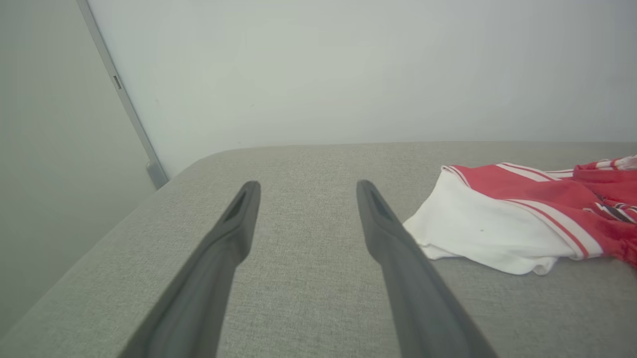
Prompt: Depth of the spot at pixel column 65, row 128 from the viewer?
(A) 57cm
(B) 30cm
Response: A

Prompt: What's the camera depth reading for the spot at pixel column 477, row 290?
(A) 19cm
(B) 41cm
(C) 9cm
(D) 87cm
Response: A

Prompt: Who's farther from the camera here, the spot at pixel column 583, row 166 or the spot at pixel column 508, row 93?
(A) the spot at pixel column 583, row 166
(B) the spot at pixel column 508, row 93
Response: B

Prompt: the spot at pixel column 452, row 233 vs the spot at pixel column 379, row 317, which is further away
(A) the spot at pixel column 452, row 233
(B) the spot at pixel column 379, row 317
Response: A

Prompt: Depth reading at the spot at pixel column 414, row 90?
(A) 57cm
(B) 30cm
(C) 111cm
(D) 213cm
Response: A

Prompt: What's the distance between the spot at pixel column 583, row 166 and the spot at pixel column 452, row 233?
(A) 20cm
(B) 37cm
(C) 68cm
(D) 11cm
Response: A

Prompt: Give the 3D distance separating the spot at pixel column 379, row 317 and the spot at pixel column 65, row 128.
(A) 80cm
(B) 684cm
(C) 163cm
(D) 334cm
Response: A

